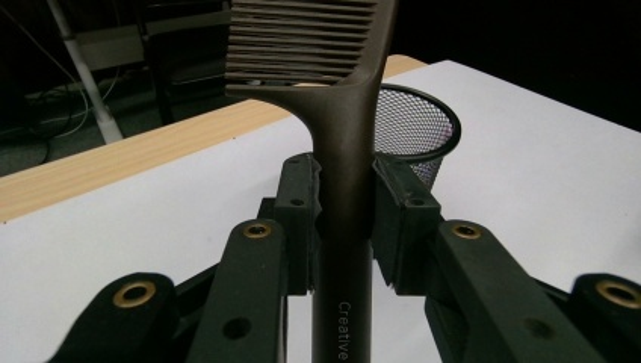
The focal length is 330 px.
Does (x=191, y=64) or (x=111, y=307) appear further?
(x=191, y=64)

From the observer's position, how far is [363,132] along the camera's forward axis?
0.318 feet

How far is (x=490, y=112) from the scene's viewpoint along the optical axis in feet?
1.380

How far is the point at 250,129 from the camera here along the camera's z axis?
399 millimetres

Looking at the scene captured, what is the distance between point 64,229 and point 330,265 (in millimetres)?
254

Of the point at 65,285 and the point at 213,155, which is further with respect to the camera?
the point at 213,155

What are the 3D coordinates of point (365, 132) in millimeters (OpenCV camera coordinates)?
(13, -15, 97)

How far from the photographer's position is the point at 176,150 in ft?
1.194

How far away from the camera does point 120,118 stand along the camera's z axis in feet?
4.961

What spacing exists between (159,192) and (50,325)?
4.74 inches

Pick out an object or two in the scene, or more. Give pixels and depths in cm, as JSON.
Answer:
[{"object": "comb", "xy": [343, 198], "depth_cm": 9.7}]

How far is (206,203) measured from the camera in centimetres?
28.0

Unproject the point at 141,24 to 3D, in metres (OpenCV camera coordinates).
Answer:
(-0.485, -0.424, 0.880)

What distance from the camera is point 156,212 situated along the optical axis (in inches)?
10.60

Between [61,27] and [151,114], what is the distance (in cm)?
47.1

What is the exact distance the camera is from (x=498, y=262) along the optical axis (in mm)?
63

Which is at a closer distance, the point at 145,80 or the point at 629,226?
the point at 629,226

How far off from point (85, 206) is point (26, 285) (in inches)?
2.84
